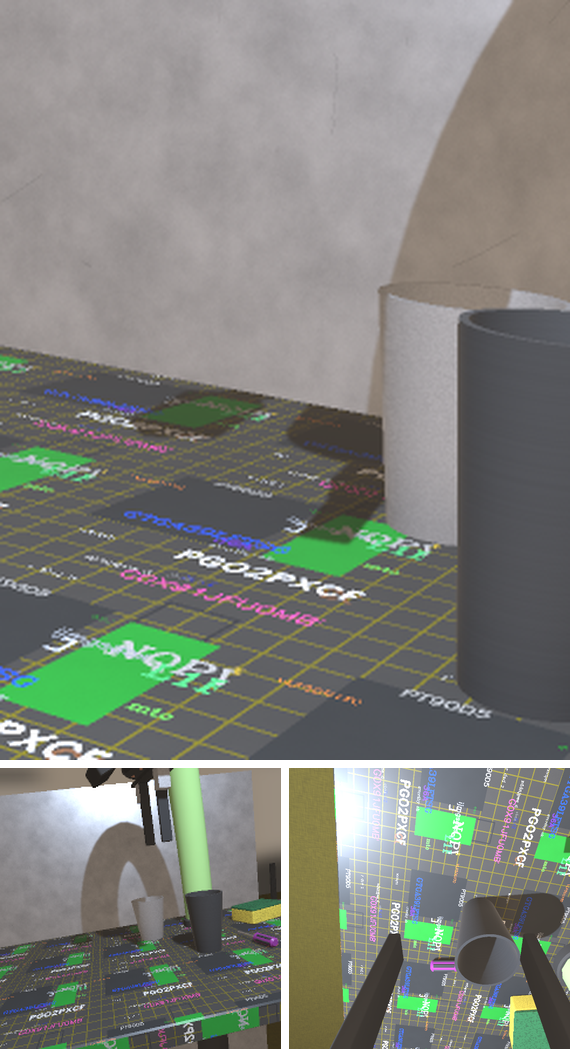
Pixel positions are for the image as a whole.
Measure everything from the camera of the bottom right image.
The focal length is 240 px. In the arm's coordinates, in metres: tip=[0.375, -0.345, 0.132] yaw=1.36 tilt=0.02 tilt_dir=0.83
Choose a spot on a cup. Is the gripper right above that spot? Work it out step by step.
Cup: at (487, 952)
Where the gripper would land: (458, 849)
Error right in the picture ≈ 0.036 m
Error up in the picture ≈ -0.119 m
Picture right, in the arm's axes = (cos(yaw), sin(yaw)) = (cos(1.36), sin(1.36)) = (0.209, 0.978)
Picture up, in the arm's axes = (-sin(yaw), cos(yaw)) = (-0.978, 0.209)
Move = error right × picture right + error up × picture up = 0.036 × (0.209, 0.978) + (-0.119) × (-0.978, 0.209) = (0.124, 0.010) m
Target = tip + move = (0.375, -0.345) + (0.124, 0.010) = (0.499, -0.335) m
Distance to move = √(0.124² + 0.010²) = 0.124 m
Lined up (within 0.02 m)? 0.124 ≥ 0.02, so no
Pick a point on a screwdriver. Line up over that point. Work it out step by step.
Screwdriver: at (443, 965)
Where the gripper would land: (458, 849)
Error right in the picture ≈ -0.025 m
Error up in the picture ≈ -0.178 m
Picture right, in the arm's axes = (cos(yaw), sin(yaw)) = (cos(1.36), sin(1.36)) = (0.209, 0.978)
Picture up, in the arm's axes = (-sin(yaw), cos(yaw)) = (-0.978, 0.209)
Move = error right × picture right + error up × picture up = -0.025 × (0.209, 0.978) + (-0.178) × (-0.978, 0.209) = (0.169, -0.062) m
Target = tip + move = (0.375, -0.345) + (0.169, -0.062) = (0.544, -0.407) m
Distance to move = √(0.169² + (-0.062)²) = 0.180 m
Already lined up (within 0.02 m)? 0.180 ≥ 0.02, so no
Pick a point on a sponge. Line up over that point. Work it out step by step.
Sponge: at (526, 1024)
Where the gripper would land: (458, 849)
Error right in the picture ≈ 0.115 m
Error up in the picture ≈ -0.294 m
Picture right, in the arm's axes = (cos(yaw), sin(yaw)) = (cos(1.36), sin(1.36)) = (0.209, 0.978)
Picture up, in the arm's axes = (-sin(yaw), cos(yaw)) = (-0.978, 0.209)
Move = error right × picture right + error up × picture up = 0.115 × (0.209, 0.978) + (-0.294) × (-0.978, 0.209) = (0.312, 0.051) m
Target = tip + move = (0.375, -0.345) + (0.312, 0.051) = (0.687, -0.294) m
Distance to move = √(0.312² + 0.051²) = 0.316 m
Already lined up (within 0.02 m)? 0.316 ≥ 0.02, so no
